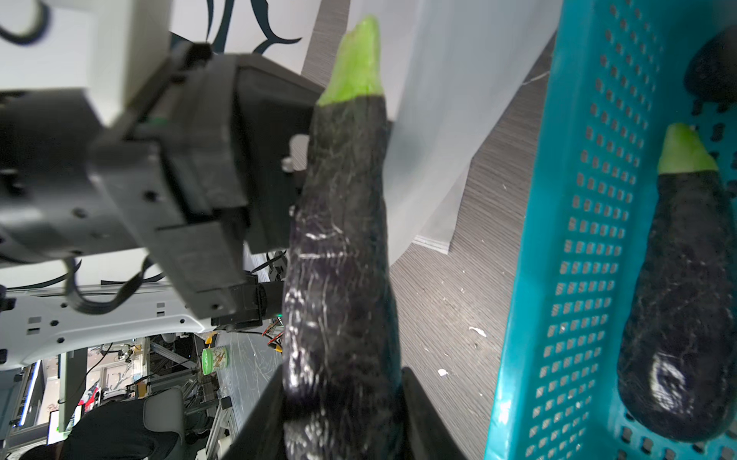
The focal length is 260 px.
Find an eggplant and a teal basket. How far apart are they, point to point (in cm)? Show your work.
Eggplant: pixel (344, 409), depth ≈ 6.2 cm
Teal basket: pixel (628, 45), depth ≈ 13.1 cm
Offset in the image plane ≈ 19.2 cm
Depth offset = 13.1 − 6.2 = 6.9 cm
Distance = √(offset in the image plane² + depth offset²) = √(19.2² + 6.9²) = 20.4 cm
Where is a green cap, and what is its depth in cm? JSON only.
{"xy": [354, 79], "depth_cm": 7.7}
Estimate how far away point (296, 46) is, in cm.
54.9
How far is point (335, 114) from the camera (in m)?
0.076
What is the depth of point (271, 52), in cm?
53.0
